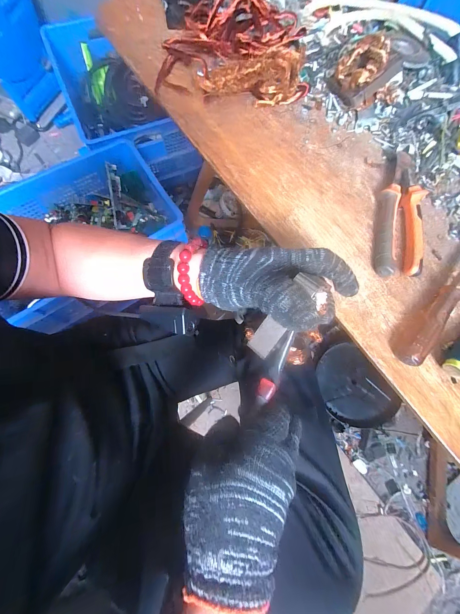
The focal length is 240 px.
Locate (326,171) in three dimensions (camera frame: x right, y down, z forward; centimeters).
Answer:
(14.8, -20.6, 36.8)

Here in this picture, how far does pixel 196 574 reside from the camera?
0.505 ft

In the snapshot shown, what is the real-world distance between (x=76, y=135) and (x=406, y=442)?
202.5 centimetres

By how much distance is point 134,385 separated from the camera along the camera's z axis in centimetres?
35.6

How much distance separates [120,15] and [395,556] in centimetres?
163.8

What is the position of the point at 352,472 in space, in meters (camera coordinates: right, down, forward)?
(0.457, 0.618, 0.900)

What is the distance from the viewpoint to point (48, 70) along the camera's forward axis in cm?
101.6

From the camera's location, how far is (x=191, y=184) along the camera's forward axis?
43.86 inches

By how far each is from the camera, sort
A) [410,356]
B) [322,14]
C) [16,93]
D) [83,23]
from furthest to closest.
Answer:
[16,93] → [83,23] → [322,14] → [410,356]

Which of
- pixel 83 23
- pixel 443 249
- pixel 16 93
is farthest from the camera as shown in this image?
pixel 16 93

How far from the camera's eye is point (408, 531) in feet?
2.869

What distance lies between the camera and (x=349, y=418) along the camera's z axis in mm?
929

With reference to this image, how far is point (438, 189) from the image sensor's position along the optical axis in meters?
0.361

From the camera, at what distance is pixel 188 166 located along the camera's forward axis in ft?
3.380

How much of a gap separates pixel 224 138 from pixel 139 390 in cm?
40.6

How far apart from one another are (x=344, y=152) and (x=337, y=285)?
10.43 inches

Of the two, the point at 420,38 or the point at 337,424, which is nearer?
the point at 420,38

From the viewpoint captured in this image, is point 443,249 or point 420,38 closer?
point 443,249

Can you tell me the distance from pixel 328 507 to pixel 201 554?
0.199 metres

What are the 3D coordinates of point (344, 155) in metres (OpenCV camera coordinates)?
(0.178, -0.235, 0.374)

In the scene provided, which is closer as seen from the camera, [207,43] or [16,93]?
[207,43]

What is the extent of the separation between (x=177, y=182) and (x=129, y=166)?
0.919 feet

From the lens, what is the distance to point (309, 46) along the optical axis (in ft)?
1.343
